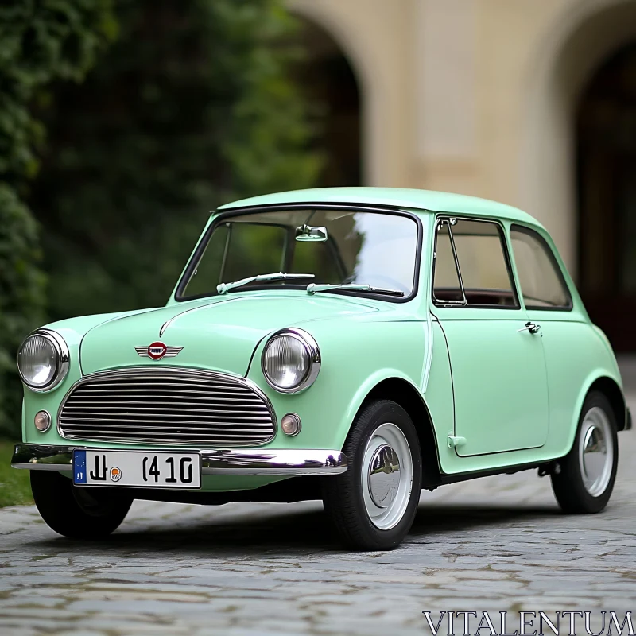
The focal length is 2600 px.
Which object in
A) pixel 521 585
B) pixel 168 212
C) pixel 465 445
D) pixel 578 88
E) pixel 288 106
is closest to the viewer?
pixel 521 585

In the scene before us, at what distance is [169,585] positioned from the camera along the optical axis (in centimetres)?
970

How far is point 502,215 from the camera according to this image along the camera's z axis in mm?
14043

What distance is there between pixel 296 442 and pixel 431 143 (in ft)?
86.1

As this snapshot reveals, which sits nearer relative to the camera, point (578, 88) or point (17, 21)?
point (17, 21)

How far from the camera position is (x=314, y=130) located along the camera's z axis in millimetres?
49431

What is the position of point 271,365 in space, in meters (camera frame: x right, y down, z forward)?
(-0.19, 0.20, 10.74)

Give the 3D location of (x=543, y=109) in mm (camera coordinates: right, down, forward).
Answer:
(3226, -2987, 37233)

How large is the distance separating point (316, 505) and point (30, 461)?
4.44m

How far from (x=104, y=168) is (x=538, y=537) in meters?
19.3

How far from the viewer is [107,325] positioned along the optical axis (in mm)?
11766

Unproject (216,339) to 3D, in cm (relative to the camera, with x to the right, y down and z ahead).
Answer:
(-43, 9, 1102)

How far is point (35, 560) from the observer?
11.0m

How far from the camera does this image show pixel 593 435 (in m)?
14.6

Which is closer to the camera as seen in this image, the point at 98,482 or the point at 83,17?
the point at 98,482

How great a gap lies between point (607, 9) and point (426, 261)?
24231mm

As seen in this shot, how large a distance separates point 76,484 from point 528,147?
1033 inches

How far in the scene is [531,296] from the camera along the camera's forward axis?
1420 cm

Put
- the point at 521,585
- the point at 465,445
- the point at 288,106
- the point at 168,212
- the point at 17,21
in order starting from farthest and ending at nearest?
1. the point at 288,106
2. the point at 168,212
3. the point at 17,21
4. the point at 465,445
5. the point at 521,585

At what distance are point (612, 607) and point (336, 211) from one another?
4585 millimetres

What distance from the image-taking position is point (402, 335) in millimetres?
11731

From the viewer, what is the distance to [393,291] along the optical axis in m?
12.4

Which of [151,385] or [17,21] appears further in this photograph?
[17,21]
